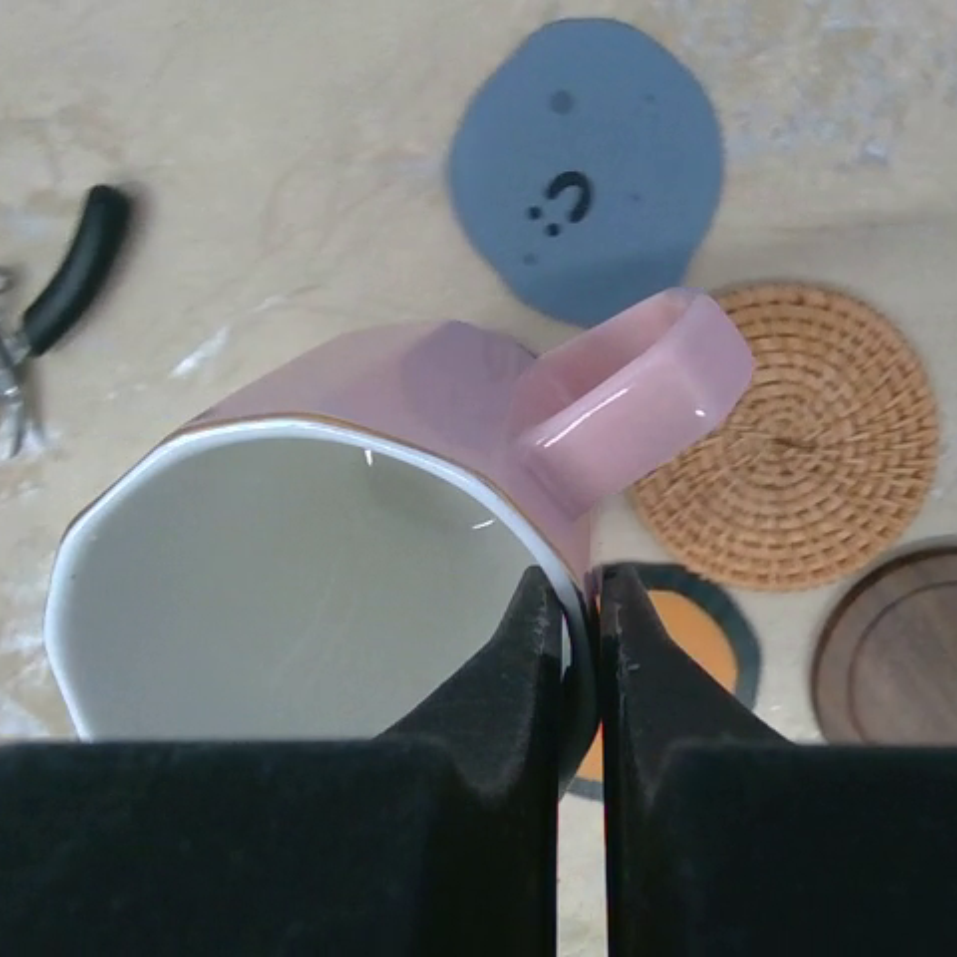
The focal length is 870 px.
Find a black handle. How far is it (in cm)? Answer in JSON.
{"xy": [102, 224], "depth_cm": 26.4}
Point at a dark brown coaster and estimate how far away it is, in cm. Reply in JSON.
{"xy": [948, 666], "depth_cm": 28.2}
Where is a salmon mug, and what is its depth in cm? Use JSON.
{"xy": [292, 567], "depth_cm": 16.3}
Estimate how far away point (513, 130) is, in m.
0.264
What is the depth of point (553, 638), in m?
0.109
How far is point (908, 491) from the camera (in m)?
0.275
